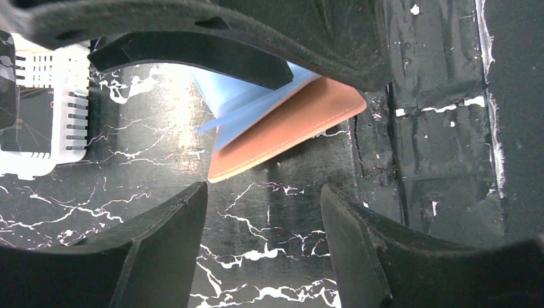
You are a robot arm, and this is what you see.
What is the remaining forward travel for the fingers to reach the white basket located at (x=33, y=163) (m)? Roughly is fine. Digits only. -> 0.07
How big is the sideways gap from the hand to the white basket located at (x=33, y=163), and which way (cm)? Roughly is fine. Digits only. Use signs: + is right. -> -20
